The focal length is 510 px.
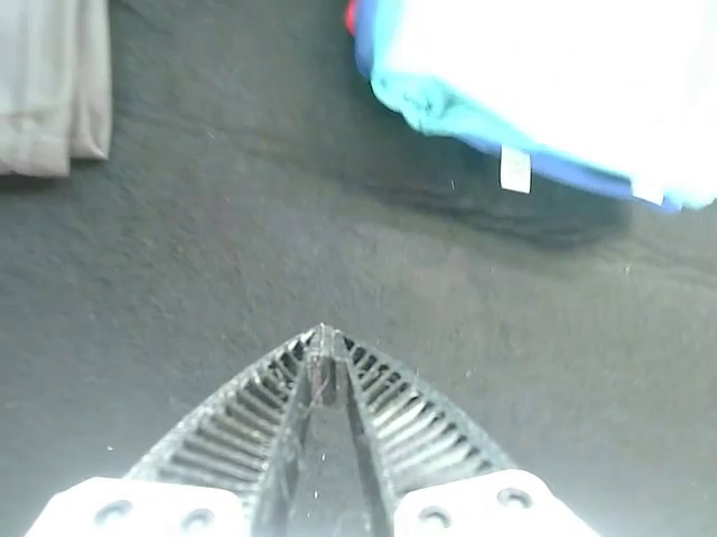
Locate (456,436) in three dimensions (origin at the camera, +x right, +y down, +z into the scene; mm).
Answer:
(18, 31, 91)

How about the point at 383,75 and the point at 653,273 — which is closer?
the point at 383,75

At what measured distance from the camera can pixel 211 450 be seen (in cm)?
8.8

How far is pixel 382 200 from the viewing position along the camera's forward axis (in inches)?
9.64

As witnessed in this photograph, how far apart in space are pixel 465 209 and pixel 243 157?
11.0 cm

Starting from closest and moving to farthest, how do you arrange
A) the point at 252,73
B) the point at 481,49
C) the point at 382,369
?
the point at 382,369 < the point at 481,49 < the point at 252,73

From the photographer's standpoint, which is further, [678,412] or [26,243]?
[678,412]

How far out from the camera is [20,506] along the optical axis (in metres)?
0.19

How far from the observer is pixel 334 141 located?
244mm

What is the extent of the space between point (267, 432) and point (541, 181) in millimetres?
220

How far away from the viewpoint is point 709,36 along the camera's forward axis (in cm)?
20.6

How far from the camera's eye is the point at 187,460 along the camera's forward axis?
0.09 metres

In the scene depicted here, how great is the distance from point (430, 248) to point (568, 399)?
100mm

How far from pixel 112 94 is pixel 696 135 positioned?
0.810ft

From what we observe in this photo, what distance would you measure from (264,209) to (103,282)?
7.3 cm

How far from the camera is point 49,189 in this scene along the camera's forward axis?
0.21m

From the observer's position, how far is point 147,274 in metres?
0.21

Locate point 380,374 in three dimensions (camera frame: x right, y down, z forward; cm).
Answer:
(0.6, 2.4, 10.9)

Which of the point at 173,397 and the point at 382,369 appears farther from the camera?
the point at 173,397

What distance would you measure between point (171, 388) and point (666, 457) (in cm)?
24.1

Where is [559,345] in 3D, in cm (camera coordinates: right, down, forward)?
(10.2, 4.2, 25.4)

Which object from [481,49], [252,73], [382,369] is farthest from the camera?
[252,73]

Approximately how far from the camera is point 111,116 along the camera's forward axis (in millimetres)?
222
